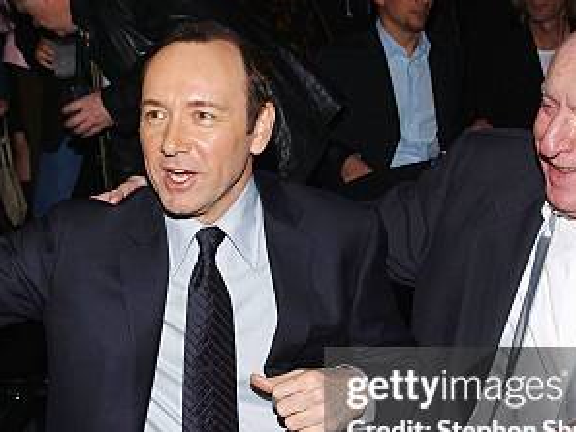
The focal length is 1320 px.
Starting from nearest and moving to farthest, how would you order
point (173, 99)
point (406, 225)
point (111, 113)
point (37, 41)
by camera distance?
point (173, 99) < point (406, 225) < point (111, 113) < point (37, 41)

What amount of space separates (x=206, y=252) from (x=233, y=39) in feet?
1.53

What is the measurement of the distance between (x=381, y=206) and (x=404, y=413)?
672mm

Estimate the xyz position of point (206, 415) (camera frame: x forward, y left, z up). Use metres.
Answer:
(2.72, 0.17, -0.41)

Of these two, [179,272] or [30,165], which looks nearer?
[179,272]

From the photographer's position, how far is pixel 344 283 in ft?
9.65

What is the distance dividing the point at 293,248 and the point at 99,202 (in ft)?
1.46

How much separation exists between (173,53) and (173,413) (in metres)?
0.76

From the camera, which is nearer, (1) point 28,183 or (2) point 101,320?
(2) point 101,320

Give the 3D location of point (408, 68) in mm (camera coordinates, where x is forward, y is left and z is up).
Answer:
(5660, -506, 621)

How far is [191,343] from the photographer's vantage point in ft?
9.02

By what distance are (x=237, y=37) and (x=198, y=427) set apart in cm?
84

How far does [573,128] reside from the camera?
291 centimetres

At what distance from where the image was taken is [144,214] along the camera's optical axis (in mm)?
2899

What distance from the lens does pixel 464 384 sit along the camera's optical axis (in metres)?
3.10

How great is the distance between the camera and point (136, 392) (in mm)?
2735

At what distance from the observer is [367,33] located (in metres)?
5.54

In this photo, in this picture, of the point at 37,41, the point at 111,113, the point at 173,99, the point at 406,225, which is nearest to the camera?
the point at 173,99

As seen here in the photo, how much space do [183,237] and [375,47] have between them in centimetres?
281

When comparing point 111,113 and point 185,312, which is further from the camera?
point 111,113

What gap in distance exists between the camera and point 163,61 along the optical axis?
2791mm

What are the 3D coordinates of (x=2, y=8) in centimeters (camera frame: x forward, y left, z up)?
(671, 145, 105)

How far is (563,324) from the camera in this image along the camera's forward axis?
2.99m
